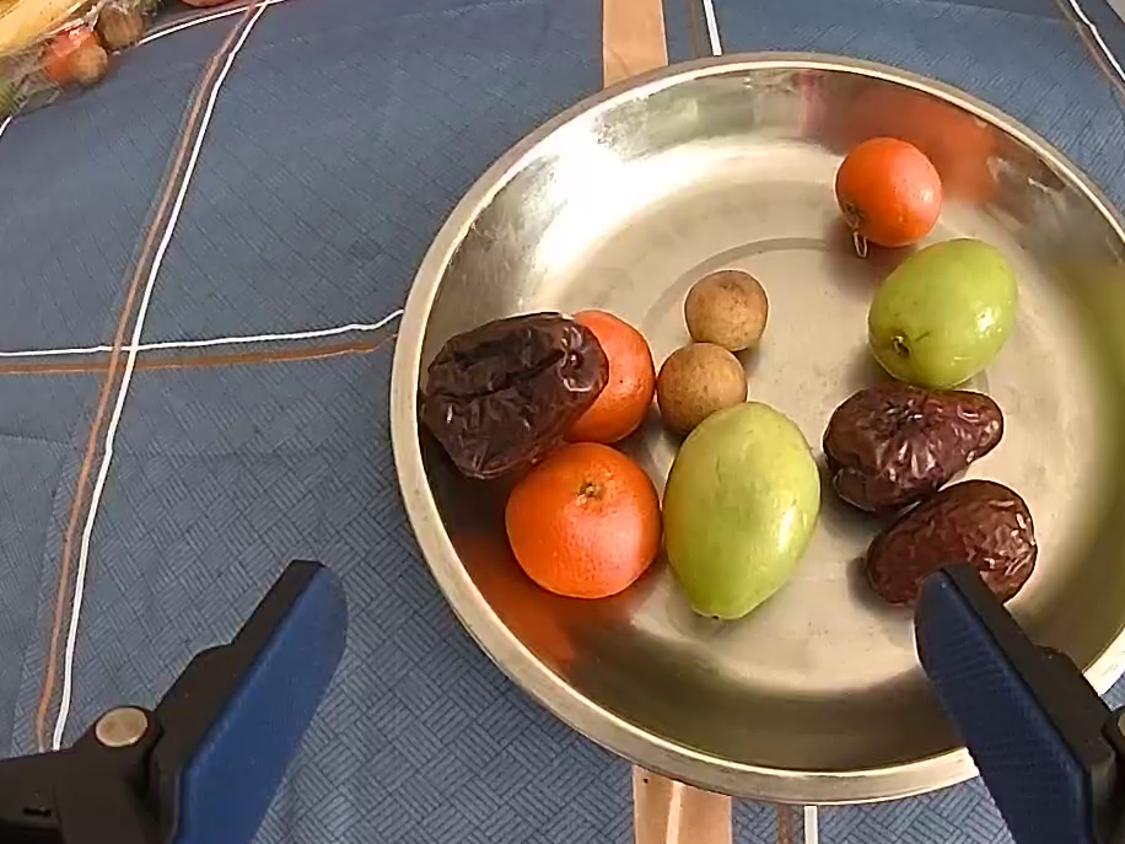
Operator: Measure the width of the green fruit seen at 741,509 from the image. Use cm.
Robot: That'd be about 3.8 cm.
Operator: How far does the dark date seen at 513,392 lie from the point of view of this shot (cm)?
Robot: 17.2 cm, roughly.
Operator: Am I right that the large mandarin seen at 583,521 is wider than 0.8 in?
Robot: yes
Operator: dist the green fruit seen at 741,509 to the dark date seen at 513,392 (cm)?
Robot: roughly 5.9 cm
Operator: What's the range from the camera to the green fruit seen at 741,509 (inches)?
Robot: Roughly 6.8 in.
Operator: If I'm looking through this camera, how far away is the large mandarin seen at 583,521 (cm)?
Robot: 17.6 cm.
